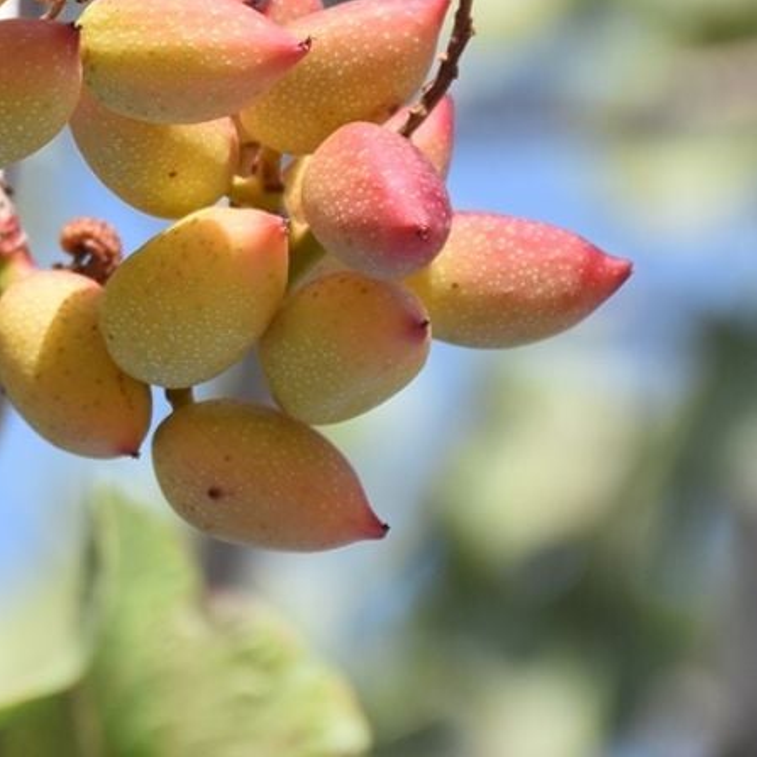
Question: distance camera the pink tipped pistachio near [259, 478]
A) 17.9 centimetres
B) 30.6 centimetres
Answer: B) 30.6 centimetres

Question: Depth of pixel [126, 542] from the viewer?
A) 63.5 centimetres
B) 39.7 centimetres
C) 101.6 centimetres
Answer: B) 39.7 centimetres

Question: How far away from the viewer does pixel [55, 65] sit?
A) 29.6 centimetres
B) 59.3 centimetres
Answer: A) 29.6 centimetres

Question: Along the viewing direction, how far away is pixel [129, 534]?
A) 10.2 centimetres
B) 25.3 centimetres
C) 39.9 centimetres
D) 16.1 centimetres
Answer: C) 39.9 centimetres

Question: how far away is pixel [55, 65] from the pink tipped pistachio near [259, 478]
A) 4.1 centimetres
B) 1.6 centimetres
C) 2.6 centimetres
D) 1.0 centimetres
Answer: A) 4.1 centimetres

Question: Let me know the depth of pixel [310, 114].
A) 63.1 centimetres
B) 31.1 centimetres
C) 44.3 centimetres
Answer: B) 31.1 centimetres

